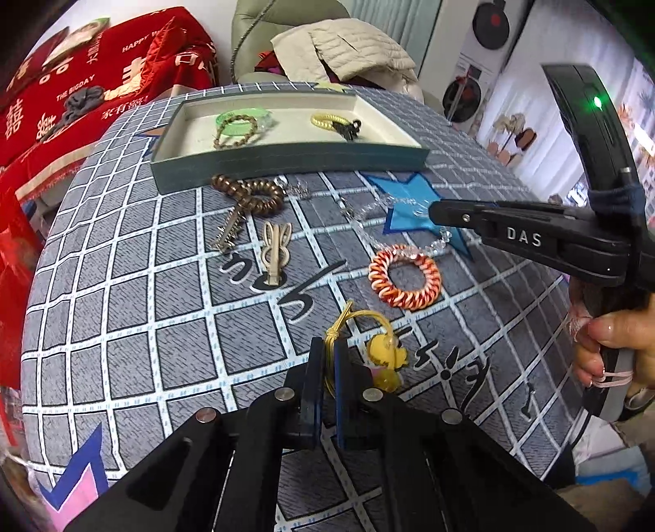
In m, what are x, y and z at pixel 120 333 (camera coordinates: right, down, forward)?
(-0.105, 0.027, 0.092)

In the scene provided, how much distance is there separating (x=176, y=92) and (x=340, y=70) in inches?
22.34

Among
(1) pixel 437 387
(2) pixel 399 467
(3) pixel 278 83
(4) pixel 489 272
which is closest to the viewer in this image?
(2) pixel 399 467

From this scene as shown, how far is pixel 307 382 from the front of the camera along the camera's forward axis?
82mm

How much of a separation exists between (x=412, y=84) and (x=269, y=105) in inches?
29.14

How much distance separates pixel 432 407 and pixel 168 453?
11.7cm

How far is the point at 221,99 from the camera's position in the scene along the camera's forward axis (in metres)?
0.237

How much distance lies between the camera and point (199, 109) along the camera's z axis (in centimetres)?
23.3

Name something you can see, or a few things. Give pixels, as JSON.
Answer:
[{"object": "grey grid-patterned tablecloth", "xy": [123, 295]}, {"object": "thin yellow elastic hair tie", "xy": [351, 323]}, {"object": "beige rabbit-shaped hair clip", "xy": [275, 252]}, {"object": "brown coiled hair tie", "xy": [250, 192]}, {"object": "orange-and-white coiled hair ring", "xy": [404, 275]}]

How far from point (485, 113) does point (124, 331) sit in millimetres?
2370

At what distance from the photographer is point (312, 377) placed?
0.279 feet

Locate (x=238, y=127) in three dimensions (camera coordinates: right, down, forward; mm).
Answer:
(-95, -158, 216)

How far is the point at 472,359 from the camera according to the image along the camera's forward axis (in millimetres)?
130

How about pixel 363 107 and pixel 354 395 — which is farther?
pixel 363 107

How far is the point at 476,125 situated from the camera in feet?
5.262

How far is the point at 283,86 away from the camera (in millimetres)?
365

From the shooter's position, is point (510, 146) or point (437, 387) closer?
point (437, 387)

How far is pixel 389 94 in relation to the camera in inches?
18.35
